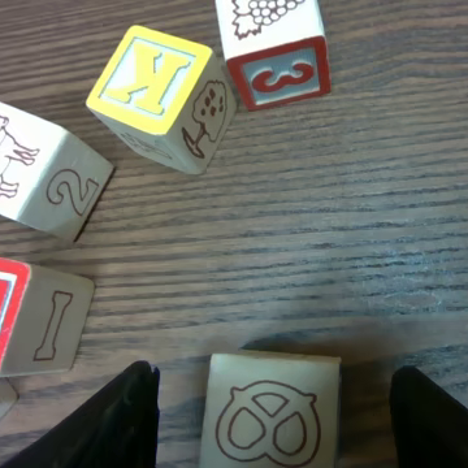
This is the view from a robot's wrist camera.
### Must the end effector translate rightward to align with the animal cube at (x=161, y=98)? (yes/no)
no

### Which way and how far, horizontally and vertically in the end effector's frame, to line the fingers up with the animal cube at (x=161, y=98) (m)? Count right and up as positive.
(-0.035, 0.056)

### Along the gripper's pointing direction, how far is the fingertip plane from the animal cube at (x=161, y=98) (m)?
0.052

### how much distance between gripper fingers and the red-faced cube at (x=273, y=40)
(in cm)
9.3

